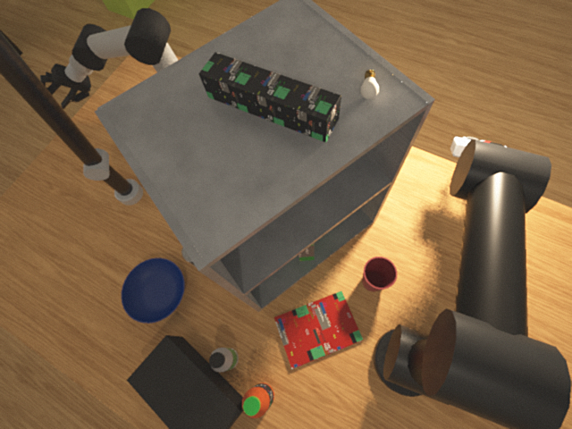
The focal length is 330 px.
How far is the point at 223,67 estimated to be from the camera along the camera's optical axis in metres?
0.44

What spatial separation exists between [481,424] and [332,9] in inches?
87.66

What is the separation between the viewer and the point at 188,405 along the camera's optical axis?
654 mm

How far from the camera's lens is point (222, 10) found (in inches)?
85.44

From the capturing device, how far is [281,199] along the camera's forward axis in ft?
1.34

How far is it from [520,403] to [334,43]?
50.4cm

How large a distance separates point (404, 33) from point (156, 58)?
1.78 m

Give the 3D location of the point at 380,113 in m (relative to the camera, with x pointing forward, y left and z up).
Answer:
(0.447, -0.126, 0.136)

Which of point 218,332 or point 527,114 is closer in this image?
point 218,332

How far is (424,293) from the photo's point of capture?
2.605 ft

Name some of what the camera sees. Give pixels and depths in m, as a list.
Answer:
- bottle (257,400): 0.606 m
- bulb (369,85): 0.436 m
- box (185,388): 0.666 m
- bowl (152,290): 0.842 m

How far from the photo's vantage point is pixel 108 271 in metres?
0.88

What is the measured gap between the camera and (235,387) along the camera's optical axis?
2.457 feet

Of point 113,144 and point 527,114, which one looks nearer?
point 113,144

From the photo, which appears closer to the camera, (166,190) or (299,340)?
(166,190)

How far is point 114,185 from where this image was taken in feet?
2.82

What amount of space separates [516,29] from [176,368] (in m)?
2.42

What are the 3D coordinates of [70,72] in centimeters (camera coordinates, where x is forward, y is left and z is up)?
(84.5, 54.7, 35.9)
